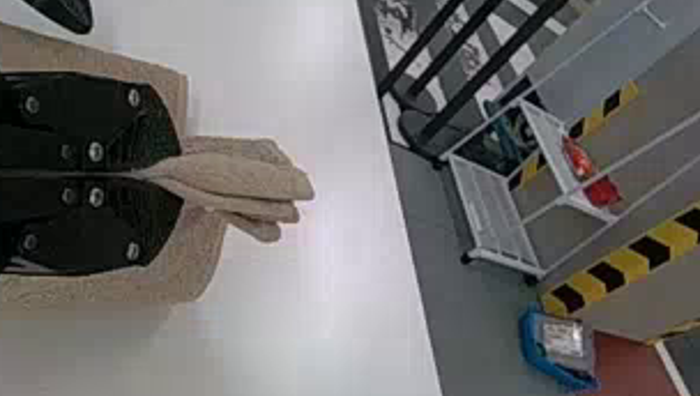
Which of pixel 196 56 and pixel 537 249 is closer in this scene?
pixel 196 56

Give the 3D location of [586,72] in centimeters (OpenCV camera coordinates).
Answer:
(108.3, -57.7, 225.6)

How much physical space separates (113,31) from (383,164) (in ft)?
1.010

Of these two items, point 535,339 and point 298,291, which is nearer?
point 298,291

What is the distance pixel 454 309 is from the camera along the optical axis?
1819mm

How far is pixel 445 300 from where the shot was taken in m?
1.820

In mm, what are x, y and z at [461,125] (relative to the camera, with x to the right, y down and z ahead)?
(609, -399, 2717)

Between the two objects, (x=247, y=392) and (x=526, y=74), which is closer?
(x=247, y=392)

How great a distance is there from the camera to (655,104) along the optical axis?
1.949 m

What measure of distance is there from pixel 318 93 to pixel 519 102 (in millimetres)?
1663

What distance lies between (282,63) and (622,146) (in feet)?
6.103

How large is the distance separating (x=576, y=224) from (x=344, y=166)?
1814 millimetres

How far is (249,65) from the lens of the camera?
54.8 centimetres

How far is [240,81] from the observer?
523mm

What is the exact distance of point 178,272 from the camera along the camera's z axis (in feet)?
1.047

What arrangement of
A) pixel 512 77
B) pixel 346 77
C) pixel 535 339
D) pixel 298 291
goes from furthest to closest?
pixel 512 77 > pixel 535 339 > pixel 346 77 > pixel 298 291

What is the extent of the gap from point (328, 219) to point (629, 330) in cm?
230.0

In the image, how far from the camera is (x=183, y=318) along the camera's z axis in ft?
1.106

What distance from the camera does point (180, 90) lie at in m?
0.405

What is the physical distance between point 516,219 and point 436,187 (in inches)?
15.96

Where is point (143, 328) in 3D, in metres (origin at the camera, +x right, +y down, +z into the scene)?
(-0.130, 0.082, 0.319)

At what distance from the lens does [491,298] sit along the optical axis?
6.528 feet

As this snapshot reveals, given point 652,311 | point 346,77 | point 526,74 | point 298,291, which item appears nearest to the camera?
point 298,291
